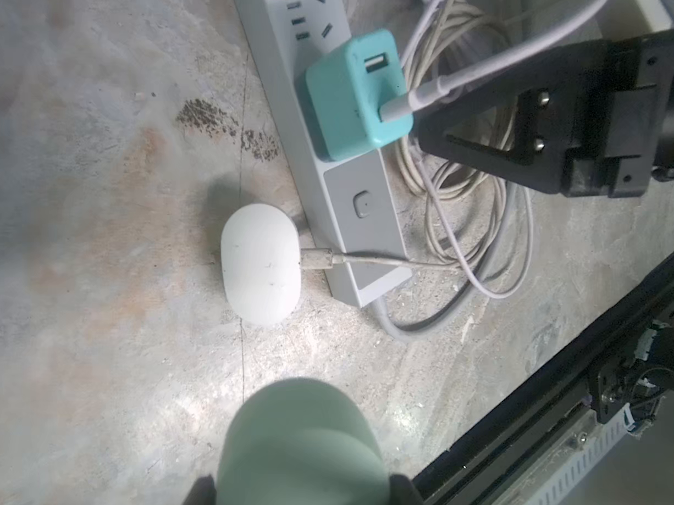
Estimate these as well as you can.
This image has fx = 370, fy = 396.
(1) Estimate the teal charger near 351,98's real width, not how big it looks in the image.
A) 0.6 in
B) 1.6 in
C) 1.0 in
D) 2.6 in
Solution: B
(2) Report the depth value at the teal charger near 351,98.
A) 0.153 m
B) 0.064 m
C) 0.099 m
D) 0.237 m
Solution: A
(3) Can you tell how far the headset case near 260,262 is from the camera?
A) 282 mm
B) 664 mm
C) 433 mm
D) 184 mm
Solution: D
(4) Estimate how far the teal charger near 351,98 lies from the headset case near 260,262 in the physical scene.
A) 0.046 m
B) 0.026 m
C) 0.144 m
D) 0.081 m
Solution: D
